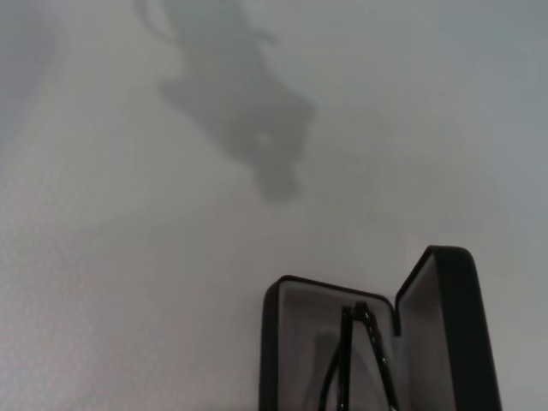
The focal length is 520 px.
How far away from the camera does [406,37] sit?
400 mm

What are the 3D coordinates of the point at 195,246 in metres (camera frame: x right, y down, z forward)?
(-0.039, 0.018, 0.239)

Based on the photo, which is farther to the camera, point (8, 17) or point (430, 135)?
point (430, 135)

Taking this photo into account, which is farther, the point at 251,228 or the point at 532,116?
the point at 532,116

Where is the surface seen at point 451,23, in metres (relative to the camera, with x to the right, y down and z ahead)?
(0.145, -0.155, 0.443)

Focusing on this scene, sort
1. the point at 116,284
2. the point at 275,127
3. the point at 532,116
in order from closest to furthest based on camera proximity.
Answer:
the point at 116,284 → the point at 275,127 → the point at 532,116

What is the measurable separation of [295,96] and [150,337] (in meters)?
0.169

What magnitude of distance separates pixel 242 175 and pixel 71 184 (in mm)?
83

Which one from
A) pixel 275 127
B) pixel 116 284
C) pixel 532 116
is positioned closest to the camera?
pixel 116 284

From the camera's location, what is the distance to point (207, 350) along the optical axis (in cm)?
22.0

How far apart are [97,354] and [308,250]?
0.369 feet

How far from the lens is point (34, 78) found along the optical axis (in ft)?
0.783

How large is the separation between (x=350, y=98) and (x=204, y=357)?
0.194 metres

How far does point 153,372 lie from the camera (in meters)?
0.207

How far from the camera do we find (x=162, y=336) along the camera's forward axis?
0.215 metres

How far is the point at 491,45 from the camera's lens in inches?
18.07

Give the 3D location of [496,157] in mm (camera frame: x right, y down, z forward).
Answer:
(160, -37, 387)

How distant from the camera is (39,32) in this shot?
0.822ft

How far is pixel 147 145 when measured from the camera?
0.820ft

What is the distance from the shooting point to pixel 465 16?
0.460m

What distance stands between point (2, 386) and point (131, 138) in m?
0.119

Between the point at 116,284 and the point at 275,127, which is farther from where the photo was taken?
the point at 275,127

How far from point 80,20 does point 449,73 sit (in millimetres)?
272
